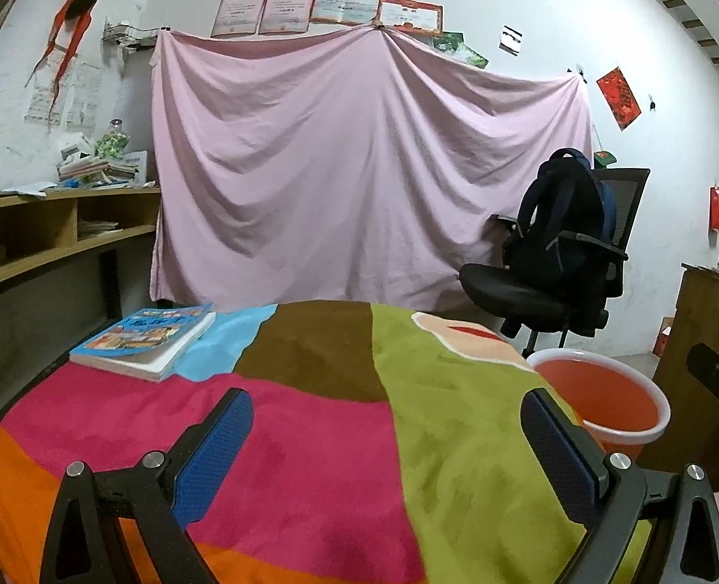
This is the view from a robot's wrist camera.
Could you tell me how far apart the surface at x=601, y=265 and the surface at x=484, y=540 really are? Use centimetres. Number only.
79.8

How far is the surface at x=436, y=67 from where the picture was taken? Use centimetres. Number only.
101.2

I need to know which of the surface at x=346, y=302 and the table at x=304, y=444 is farther from the camera.
surface at x=346, y=302

